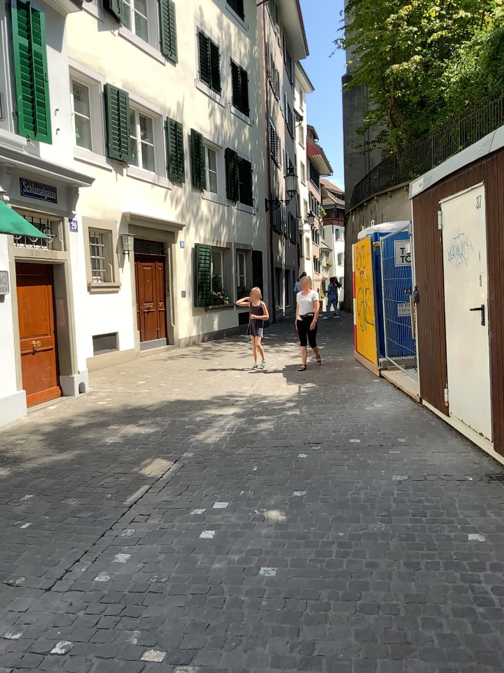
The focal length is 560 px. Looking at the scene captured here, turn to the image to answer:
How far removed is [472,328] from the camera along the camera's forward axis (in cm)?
461

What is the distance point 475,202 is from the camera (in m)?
4.35

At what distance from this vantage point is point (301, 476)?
14.4 ft

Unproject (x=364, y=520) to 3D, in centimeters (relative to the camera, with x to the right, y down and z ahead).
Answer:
(70, 117, 351)

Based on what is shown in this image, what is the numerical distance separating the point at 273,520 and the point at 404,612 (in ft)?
3.98

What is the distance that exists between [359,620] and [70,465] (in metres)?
3.14

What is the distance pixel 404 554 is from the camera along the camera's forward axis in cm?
305

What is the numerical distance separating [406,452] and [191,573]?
2390mm

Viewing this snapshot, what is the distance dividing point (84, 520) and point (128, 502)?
374 millimetres

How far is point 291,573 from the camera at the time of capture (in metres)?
2.95

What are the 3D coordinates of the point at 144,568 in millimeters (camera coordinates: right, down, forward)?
(-604, 1296, 3109)

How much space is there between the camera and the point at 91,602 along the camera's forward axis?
9.20 feet

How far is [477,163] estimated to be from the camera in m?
4.33

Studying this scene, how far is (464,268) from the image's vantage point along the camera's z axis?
468 cm

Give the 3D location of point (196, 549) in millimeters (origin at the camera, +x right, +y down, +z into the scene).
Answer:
(-330, 1259, 3281)

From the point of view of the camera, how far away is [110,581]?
2996 mm
